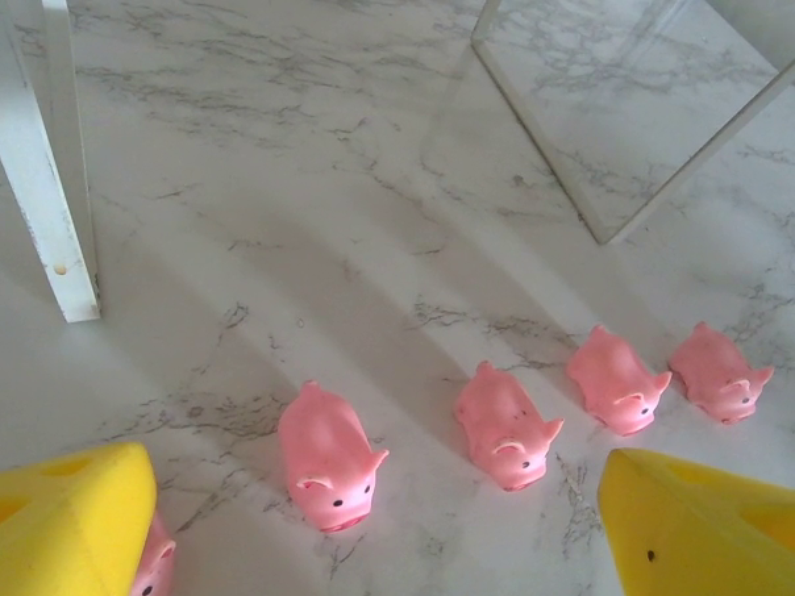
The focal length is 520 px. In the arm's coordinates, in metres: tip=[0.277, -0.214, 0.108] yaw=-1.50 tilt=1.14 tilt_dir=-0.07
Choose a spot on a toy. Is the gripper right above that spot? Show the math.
Toy: pixel (510, 437)
Going straight down, the gripper lands at: (290, 557)
Gap right in the picture: about 0.073 m
Gap up in the picture: about 0.041 m
Picture right, in the arm's axes = (cos(yaw), sin(yaw)) = (cos(-1.50), sin(-1.50)) = (0.071, -0.997)
Picture up, in the arm's axes = (-sin(yaw), cos(yaw)) = (0.997, 0.071)
Move = gap right * picture right + gap up * picture up = 0.073 * (0.071, -0.997) + 0.041 * (0.997, 0.071) = (0.046, -0.070) m
New position = tip + move = (0.277, -0.214) + (0.046, -0.070) = (0.323, -0.284) m
Distance to move = sqrt(0.046^2 + (-0.070)^2) = 0.084 m
Lined up (within 0.02 m)? 0.084 >= 0.02, so no
